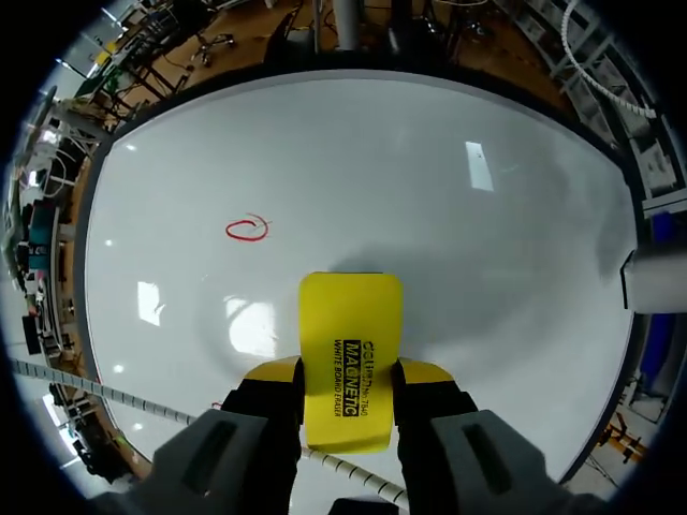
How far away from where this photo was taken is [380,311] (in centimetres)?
9.5

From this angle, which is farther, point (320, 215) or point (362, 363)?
point (320, 215)

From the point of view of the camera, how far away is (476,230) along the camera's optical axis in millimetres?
139

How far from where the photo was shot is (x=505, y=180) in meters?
0.138

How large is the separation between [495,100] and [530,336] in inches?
8.45

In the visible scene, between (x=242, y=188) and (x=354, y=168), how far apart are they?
87 mm

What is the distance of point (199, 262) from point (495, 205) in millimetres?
234

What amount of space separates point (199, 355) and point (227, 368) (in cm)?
3.1

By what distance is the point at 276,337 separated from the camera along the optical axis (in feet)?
0.484

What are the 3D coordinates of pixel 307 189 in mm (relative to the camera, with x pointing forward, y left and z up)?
(150, 29, 51)

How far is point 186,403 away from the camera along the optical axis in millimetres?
153

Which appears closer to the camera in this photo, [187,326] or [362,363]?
[362,363]

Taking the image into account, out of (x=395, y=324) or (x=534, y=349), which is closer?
(x=395, y=324)

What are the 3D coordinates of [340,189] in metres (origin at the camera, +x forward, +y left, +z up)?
(0.148, 0.006, 0.050)

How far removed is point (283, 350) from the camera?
0.147 m

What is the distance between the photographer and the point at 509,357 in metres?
0.133

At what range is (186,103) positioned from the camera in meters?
0.169
